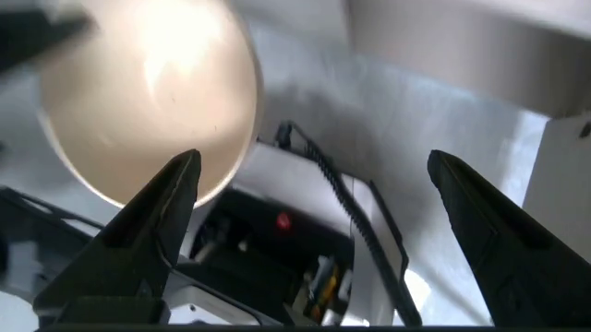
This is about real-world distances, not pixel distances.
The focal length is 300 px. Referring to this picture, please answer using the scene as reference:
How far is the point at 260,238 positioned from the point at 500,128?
1.900 feet

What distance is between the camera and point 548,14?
299 millimetres

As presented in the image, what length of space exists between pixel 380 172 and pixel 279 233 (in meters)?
0.320

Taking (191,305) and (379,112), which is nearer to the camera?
(191,305)

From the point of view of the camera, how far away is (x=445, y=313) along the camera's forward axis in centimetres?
71.9

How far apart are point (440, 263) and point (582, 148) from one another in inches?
15.00

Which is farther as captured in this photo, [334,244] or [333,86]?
[333,86]

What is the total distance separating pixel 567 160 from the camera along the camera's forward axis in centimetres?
47.5

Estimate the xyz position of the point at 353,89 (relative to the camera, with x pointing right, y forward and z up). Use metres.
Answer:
(0.147, 0.744, 0.187)

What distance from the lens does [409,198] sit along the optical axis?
725mm

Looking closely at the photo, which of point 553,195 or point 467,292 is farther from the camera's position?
point 467,292

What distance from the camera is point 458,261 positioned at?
0.705 metres

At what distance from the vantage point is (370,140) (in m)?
0.741

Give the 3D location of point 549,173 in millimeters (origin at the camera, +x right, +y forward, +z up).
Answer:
(439, 510, -14)

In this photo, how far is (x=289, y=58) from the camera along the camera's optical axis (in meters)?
0.771

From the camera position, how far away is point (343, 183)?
514 mm

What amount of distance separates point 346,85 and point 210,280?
559 mm

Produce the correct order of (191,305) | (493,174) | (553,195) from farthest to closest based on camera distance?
(493,174)
(553,195)
(191,305)

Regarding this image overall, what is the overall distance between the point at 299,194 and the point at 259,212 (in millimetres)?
87

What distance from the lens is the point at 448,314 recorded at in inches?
28.27

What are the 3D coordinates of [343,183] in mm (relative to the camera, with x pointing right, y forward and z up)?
(87, 520, -30)

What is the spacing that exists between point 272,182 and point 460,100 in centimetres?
48.0

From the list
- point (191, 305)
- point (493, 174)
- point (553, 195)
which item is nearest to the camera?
point (191, 305)
